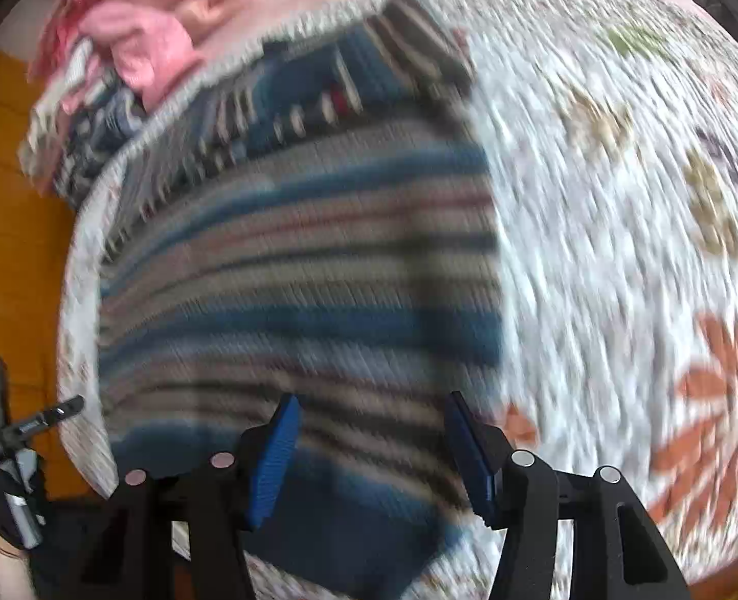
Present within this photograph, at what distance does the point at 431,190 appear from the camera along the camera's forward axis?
19.5 centimetres

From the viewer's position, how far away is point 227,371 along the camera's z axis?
9.08 inches

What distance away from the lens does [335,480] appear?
0.180 m

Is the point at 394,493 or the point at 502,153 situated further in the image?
the point at 502,153

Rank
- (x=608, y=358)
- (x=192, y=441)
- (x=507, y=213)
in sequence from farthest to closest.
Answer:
(x=192, y=441), (x=507, y=213), (x=608, y=358)

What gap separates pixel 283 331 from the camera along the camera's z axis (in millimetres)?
218

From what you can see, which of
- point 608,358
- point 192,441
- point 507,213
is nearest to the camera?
point 608,358

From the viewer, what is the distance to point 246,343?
0.749ft

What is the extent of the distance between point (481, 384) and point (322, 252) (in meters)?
0.137

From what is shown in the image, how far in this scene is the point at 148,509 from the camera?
4.6cm

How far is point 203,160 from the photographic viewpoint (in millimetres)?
300

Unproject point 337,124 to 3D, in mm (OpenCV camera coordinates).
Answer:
(-27, -151, 238)

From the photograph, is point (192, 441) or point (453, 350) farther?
point (192, 441)

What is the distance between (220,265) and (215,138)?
0.543ft

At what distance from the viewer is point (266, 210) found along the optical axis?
247mm

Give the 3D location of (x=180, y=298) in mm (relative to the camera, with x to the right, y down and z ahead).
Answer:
(-186, -3, 270)

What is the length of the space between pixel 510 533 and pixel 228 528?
59mm

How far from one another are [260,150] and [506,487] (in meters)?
0.310

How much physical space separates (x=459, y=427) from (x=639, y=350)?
0.467 feet

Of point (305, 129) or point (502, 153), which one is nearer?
point (502, 153)

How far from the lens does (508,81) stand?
196 mm

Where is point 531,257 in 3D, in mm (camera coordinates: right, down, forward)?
(100, -27, 173)

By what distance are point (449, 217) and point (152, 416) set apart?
344 mm
